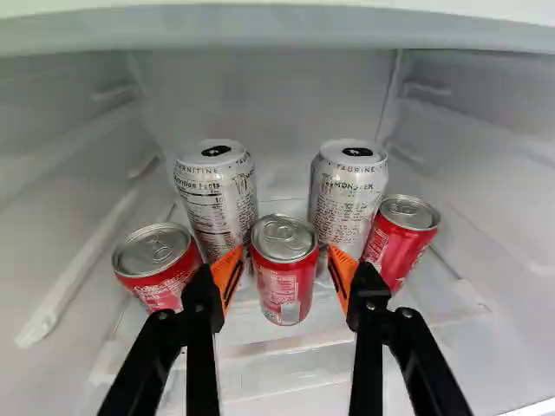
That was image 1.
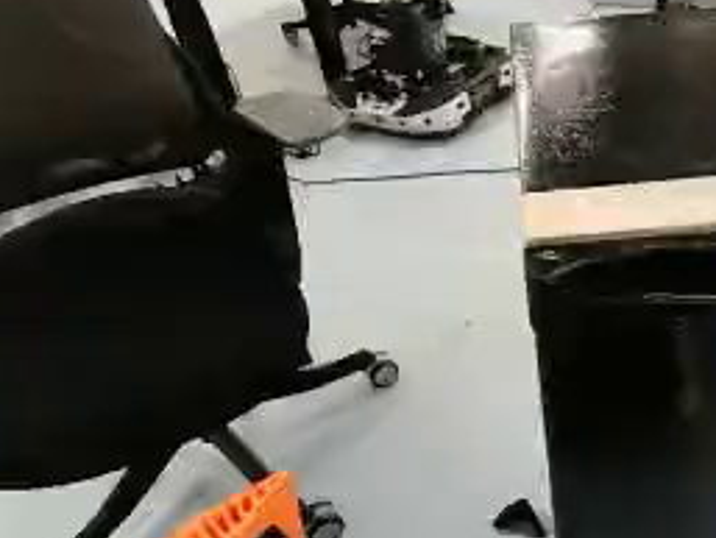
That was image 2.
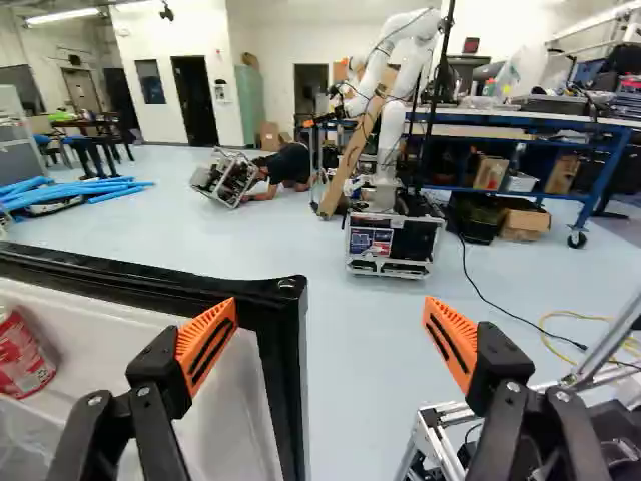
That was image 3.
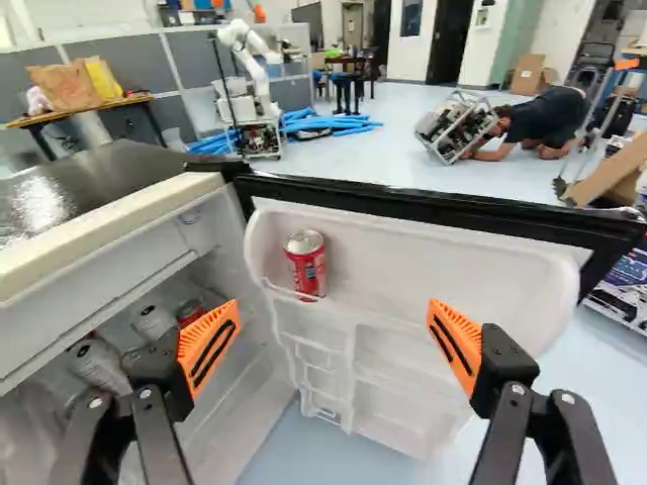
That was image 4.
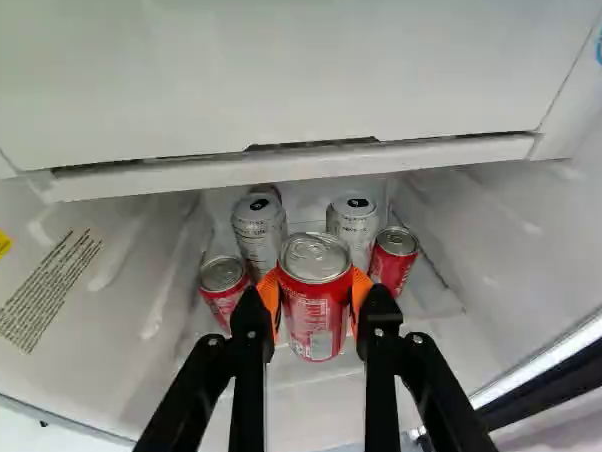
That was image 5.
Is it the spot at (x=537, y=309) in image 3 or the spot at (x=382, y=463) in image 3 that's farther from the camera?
the spot at (x=537, y=309) in image 3
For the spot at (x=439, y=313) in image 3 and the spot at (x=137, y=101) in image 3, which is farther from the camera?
the spot at (x=137, y=101) in image 3
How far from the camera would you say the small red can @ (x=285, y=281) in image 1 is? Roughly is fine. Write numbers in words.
sixteen centimetres
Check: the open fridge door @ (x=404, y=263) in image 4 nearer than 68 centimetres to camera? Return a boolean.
true
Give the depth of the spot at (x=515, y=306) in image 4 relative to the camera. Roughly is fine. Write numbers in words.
twenty-nine centimetres
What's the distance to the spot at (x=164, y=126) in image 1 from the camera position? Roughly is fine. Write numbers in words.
thirty-one centimetres
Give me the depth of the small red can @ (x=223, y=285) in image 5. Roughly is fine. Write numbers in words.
twenty-seven centimetres
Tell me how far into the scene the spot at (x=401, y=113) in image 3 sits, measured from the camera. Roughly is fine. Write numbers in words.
one hundred twenty-four centimetres
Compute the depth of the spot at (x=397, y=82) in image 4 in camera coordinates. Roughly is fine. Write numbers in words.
six hundred seventy-six centimetres
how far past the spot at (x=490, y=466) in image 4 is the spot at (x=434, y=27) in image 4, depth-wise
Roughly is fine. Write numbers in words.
five hundred thirty-four centimetres
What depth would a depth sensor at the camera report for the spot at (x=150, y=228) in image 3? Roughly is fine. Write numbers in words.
two hundred eight centimetres
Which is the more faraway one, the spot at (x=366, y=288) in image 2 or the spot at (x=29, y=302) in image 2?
the spot at (x=366, y=288) in image 2
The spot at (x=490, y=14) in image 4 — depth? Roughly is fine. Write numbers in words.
four hundred forty-nine centimetres
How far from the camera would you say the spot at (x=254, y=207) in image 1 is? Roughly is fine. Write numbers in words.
eighteen centimetres
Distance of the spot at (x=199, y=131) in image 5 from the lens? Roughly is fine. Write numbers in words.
thirteen centimetres
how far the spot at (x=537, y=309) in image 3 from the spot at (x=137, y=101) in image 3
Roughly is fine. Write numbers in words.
eight hundred eighty-two centimetres
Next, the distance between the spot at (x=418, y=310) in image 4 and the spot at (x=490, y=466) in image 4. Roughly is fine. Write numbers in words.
twenty-eight centimetres
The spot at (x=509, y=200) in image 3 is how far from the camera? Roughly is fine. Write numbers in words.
two hundred twenty-six centimetres
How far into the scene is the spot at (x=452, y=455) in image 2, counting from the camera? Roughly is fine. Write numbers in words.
one hundred twenty centimetres
